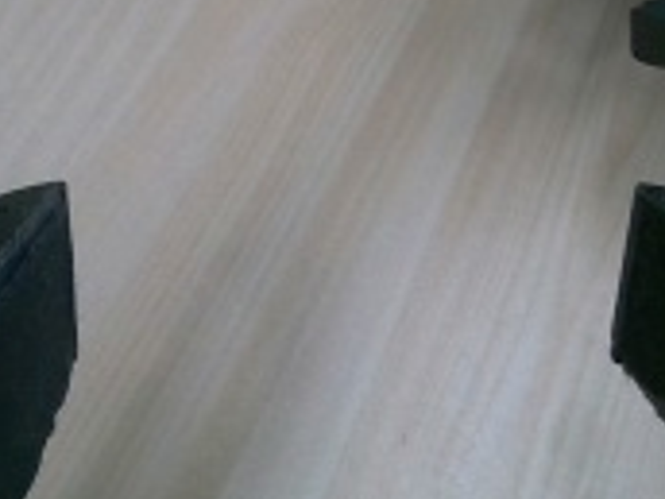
Measure how much further back the spot at 349,67 is relative to the spot at 121,199. Use centimetres. Just the number. 3.3
Compute the depth of the spot at 465,48 in camera coordinates. Use centimetres. Just the number. 23.6
Give the depth of the spot at 210,261 relative to the camera. Use centimetres. Just the number. 18.9
The spot at 566,67 — depth (centimetres)? Just the number. 24.5
Farther one, the spot at 396,67 or the spot at 280,292? spot at 396,67
Length of the straight line joining the spot at 566,67 and the spot at 465,48 (centimetres)? Just the number. 3.2
